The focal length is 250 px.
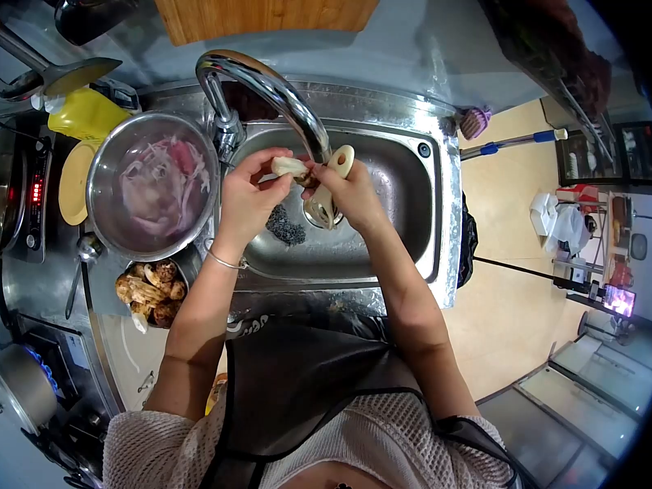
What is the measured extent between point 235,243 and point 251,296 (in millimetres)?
240

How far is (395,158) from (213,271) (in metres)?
0.539

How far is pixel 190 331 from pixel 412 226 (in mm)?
601

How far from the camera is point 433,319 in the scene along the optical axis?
11.88 inches

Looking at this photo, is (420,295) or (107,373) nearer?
(420,295)

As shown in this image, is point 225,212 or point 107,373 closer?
point 225,212

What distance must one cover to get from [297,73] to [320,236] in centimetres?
40.9

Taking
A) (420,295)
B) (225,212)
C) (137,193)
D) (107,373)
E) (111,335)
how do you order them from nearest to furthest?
(225,212)
(420,295)
(137,193)
(107,373)
(111,335)

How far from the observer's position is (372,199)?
0.995 feet

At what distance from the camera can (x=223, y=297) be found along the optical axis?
11.14 inches

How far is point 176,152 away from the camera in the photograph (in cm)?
37.9

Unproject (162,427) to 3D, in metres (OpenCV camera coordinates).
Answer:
(-0.137, 0.162, 0.139)

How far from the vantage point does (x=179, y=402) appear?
7.25 inches

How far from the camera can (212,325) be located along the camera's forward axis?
0.279 m

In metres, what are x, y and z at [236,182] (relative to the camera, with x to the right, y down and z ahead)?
(-0.098, -0.069, 0.259)

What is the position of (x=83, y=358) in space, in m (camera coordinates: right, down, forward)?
(-0.621, 0.300, 0.366)

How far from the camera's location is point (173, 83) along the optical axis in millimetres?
363

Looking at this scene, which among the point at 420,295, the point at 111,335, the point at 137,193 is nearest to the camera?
the point at 420,295

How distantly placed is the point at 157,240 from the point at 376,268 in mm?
380

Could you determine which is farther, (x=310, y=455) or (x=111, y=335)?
(x=111, y=335)

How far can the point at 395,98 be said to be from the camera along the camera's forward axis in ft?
1.624

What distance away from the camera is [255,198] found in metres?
0.269

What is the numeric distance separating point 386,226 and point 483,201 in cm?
160.1
